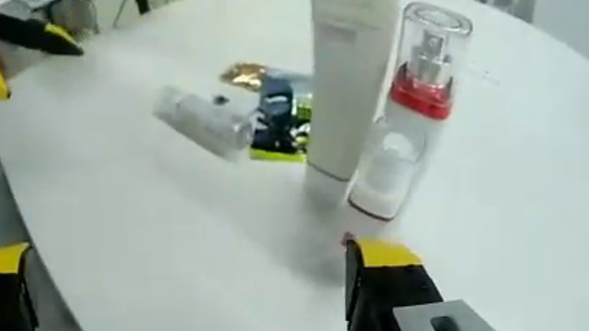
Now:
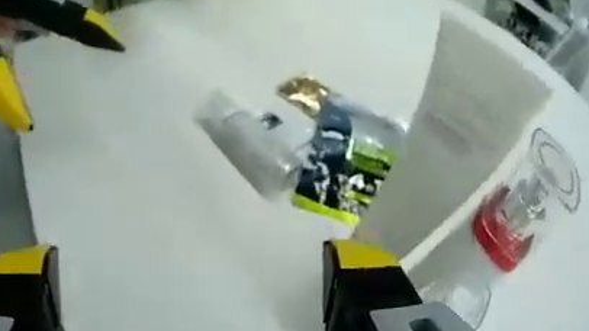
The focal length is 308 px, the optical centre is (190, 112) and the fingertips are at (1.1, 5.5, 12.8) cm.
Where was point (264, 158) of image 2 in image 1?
[217, 127]
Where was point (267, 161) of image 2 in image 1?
[220, 128]
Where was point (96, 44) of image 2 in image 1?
[58, 52]
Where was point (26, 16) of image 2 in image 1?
out of view
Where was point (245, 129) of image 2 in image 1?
[196, 108]
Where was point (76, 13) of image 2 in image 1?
[37, 28]
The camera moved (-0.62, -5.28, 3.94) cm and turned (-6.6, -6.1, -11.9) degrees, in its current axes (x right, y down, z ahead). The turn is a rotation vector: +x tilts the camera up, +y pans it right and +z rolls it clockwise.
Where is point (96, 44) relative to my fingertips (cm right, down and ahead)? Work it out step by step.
In image 1: (58, 52)
Lens distortion: too large to triangulate
Estimated depth ≈ 26.2 cm
Right of the camera ≈ -8.4 cm
Down from the camera ≈ -6.1 cm
Offset = (right, down, depth) − fingertips = (-8.4, -6.1, 26.2) − (1.1, 5.5, 12.8) = (-9.5, -11.6, 13.4) cm
Would closing now pinch that exact spot? no
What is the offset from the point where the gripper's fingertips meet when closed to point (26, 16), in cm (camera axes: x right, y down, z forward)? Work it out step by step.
In image 1: out of view, so can't triangulate
Estimated depth ≈ 22.8 cm
Right of the camera ≈ -14.1 cm
Down from the camera ≈ -8.2 cm
Offset = (right, down, depth) − fingertips = (-14.1, -8.2, 22.8) − (1.1, 5.5, 12.8) = (-15.2, -13.7, 10.0) cm
Would closing now pinch that exact spot? no
